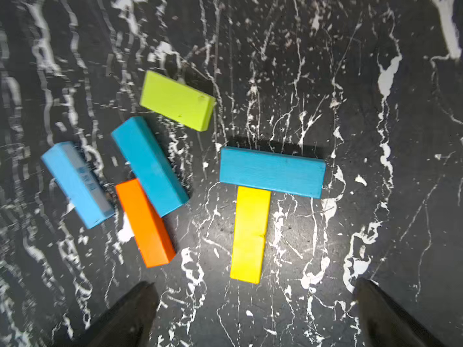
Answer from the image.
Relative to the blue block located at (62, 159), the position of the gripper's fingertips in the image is lower.
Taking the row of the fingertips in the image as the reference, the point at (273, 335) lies below it.
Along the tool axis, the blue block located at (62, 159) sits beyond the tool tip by 14 cm.
